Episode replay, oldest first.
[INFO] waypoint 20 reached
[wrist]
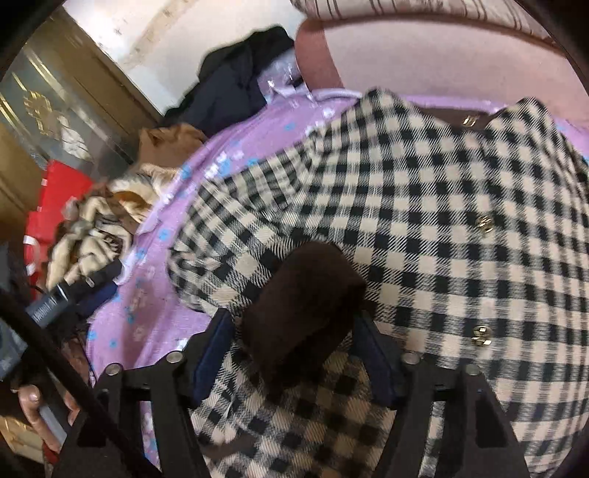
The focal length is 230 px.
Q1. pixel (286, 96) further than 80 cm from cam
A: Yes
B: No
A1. B: No

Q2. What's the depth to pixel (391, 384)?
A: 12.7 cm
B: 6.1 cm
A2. B: 6.1 cm

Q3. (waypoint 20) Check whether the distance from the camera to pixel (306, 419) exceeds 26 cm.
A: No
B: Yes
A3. A: No

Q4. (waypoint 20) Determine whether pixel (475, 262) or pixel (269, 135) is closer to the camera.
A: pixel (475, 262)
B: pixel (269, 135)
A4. A: pixel (475, 262)

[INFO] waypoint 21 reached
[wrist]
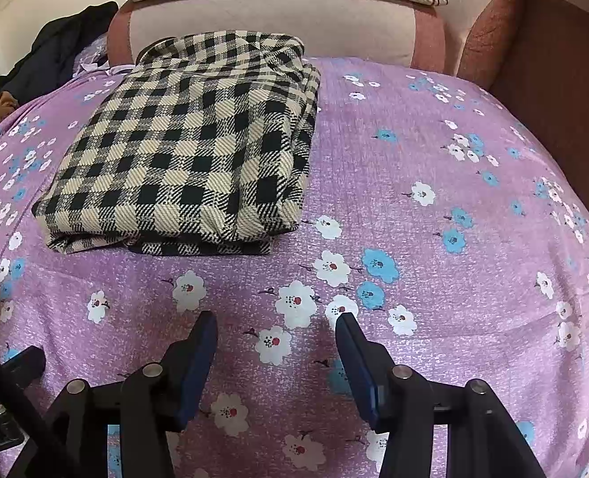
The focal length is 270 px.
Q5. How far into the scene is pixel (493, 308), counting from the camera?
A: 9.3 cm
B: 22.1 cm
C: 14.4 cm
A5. C: 14.4 cm

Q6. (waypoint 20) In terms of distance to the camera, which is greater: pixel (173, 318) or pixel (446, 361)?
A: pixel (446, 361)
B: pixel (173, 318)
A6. B: pixel (173, 318)

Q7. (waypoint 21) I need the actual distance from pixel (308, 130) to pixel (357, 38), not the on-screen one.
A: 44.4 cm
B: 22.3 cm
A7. A: 44.4 cm

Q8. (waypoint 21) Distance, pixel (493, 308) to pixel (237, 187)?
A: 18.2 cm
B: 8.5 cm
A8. A: 18.2 cm

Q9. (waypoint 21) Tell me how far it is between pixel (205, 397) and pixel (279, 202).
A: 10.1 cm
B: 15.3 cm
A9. A: 10.1 cm

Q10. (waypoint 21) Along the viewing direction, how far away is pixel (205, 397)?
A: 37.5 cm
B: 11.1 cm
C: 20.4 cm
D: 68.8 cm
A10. B: 11.1 cm

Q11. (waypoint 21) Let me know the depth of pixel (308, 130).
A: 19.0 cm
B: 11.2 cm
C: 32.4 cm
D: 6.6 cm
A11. A: 19.0 cm

